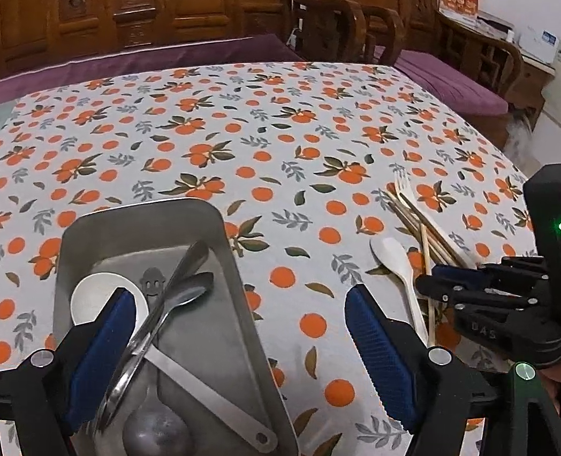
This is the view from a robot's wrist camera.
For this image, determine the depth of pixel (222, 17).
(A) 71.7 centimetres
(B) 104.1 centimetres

B

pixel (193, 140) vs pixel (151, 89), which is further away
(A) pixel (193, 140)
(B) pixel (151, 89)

B

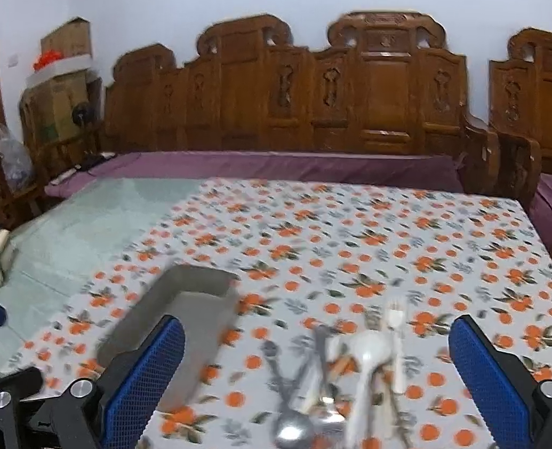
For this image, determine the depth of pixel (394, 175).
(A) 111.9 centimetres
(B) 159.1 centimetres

A

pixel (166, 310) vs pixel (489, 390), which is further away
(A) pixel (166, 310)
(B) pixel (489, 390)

A

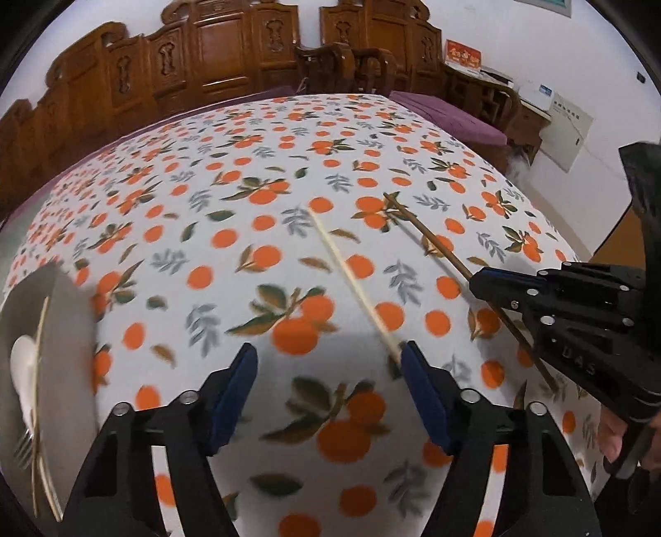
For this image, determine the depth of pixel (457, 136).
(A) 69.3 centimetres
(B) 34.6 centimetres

A

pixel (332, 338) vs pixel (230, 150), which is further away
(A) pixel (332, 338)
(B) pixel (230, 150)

B

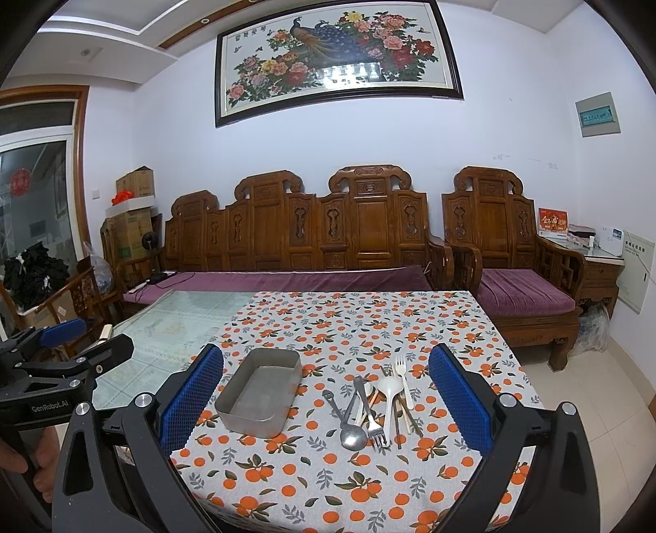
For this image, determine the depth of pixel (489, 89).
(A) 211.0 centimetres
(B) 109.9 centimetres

B

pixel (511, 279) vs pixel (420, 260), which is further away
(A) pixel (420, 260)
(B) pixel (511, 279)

A

